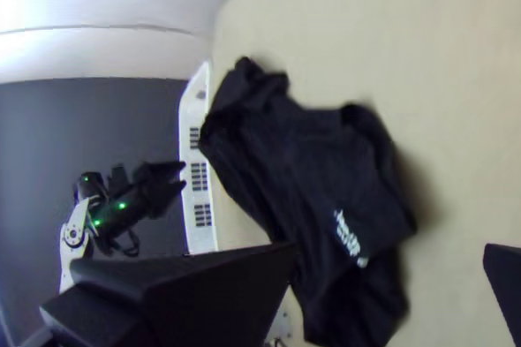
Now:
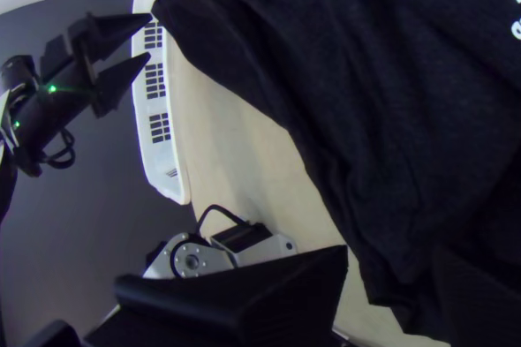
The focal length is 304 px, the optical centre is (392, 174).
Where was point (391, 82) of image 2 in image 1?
[309, 242]
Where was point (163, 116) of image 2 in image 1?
[206, 207]
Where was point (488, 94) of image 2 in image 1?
[333, 255]
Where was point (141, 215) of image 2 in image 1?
hidden
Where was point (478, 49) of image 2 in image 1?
[331, 235]
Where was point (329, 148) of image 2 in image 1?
[295, 265]
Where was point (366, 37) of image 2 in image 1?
[301, 218]
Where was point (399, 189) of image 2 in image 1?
[317, 289]
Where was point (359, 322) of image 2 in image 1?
out of view
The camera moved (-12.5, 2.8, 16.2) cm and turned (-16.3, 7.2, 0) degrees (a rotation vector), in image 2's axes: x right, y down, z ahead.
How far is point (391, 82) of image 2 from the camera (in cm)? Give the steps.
In image 1: (309, 242)
Lens distortion: small
Corrected for the turn = (309, 242) rotated by (16.3, -7.2, 0) degrees = (268, 155)
Parallax in x = 268 − 391 = -123 px
Pixels from centre = 268 − 392 = -124 px
Depth = (focal length × move right − pixels from centre × move ahead) / parallax = (304 × (-12.5) − (-124) × 16.2) / (-123) = (-3800 − (-2008.8)) / (-123) = -1791.2 / (-123) = 14.6 cm
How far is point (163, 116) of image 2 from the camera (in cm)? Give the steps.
In image 1: (206, 207)
Lens distortion: too large to triangulate
Estimated depth ≈ 66.5 cm
